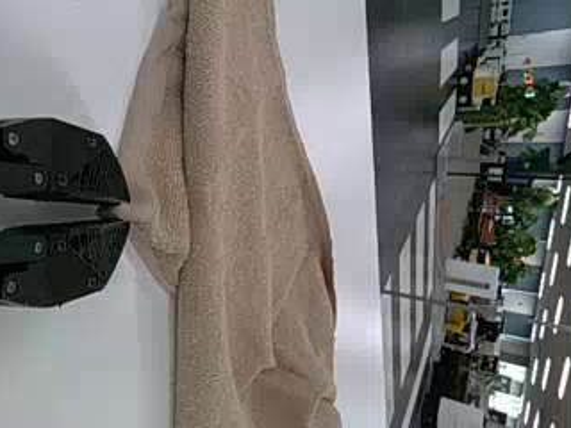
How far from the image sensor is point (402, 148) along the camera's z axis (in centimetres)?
437.3

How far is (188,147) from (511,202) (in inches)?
543.42

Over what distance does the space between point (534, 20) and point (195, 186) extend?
49.216 ft

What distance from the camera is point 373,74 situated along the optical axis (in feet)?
10.753

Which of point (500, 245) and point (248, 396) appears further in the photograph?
point (500, 245)

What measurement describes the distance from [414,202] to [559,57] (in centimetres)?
1038.4

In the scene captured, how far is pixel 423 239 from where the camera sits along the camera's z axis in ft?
19.357

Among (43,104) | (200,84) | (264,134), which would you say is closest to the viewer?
(43,104)

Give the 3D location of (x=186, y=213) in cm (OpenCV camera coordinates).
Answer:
(-7.0, -0.1, 27.0)

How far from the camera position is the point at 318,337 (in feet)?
1.356

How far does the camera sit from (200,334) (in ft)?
0.914

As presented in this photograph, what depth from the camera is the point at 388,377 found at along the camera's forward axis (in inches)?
188.82

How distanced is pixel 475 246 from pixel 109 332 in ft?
35.349

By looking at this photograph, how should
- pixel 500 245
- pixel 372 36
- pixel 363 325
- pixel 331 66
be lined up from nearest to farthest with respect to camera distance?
pixel 331 66
pixel 363 325
pixel 372 36
pixel 500 245

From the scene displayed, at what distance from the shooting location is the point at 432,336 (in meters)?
7.545

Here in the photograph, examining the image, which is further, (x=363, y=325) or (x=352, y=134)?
(x=363, y=325)

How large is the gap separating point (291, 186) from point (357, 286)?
0.997 ft

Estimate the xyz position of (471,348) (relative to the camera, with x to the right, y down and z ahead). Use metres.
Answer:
(3.941, 2.864, 8.452)

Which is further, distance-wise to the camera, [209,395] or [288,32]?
[288,32]

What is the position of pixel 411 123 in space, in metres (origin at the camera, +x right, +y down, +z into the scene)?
(1.475, -1.065, 4.658)

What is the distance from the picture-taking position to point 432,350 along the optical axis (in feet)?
25.305

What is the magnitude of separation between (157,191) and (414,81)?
4908 millimetres

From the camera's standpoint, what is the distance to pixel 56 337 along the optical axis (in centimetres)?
21.9
